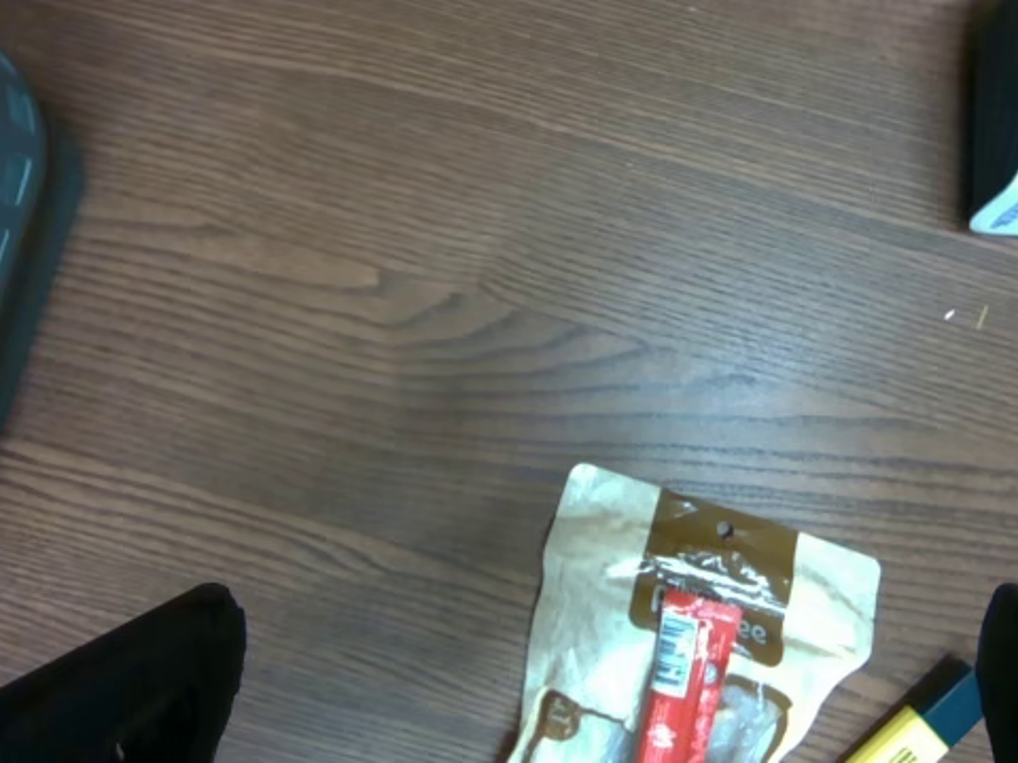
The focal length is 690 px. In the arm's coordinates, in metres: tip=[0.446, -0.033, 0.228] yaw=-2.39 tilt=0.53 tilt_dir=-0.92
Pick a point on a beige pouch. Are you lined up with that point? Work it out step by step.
Beige pouch: at (643, 541)
Going straight down, the gripper lands at: (572, 489)
Error right in the image ≈ 0.033 m
Error up in the image ≈ -0.024 m
Image right, in the arm's axes = (cos(yaw), sin(yaw)) = (cos(-2.39), sin(-2.39)) = (-0.731, -0.683)
Image up, in the arm's axes = (-sin(yaw), cos(yaw)) = (0.683, -0.731)
Move = error right × image right + error up × image up = 0.033 × (-0.731, -0.683) + (-0.024) × (0.683, -0.731) = (-0.041, -0.005) m
Target = tip + move = (0.446, -0.033) + (-0.041, -0.005) = (0.405, -0.038) m
Distance to move = √((-0.041)² + (-0.005)²) = 0.041 m
Lined up (within 0.02 m)? 0.041 ≥ 0.02, so no
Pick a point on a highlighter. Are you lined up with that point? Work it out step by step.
Highlighter: at (929, 723)
Going straight down, the gripper lands at: (572, 489)
Error right in the image ≈ 0.165 m
Error up in the image ≈ -0.106 m
Image right, in the arm's axes = (cos(yaw), sin(yaw)) = (cos(-2.39), sin(-2.39)) = (-0.731, -0.683)
Image up, in the arm's axes = (-sin(yaw), cos(yaw)) = (0.683, -0.731)
Move = error right × image right + error up × image up = 0.165 × (-0.731, -0.683) + (-0.106) × (0.683, -0.731) = (-0.193, -0.035) m
Target = tip + move = (0.446, -0.033) + (-0.193, -0.035) = (0.253, -0.068) m
Distance to move = √((-0.193)² + (-0.035)²) = 0.196 m
Lined up (within 0.02 m)? 0.196 ≥ 0.02, so no
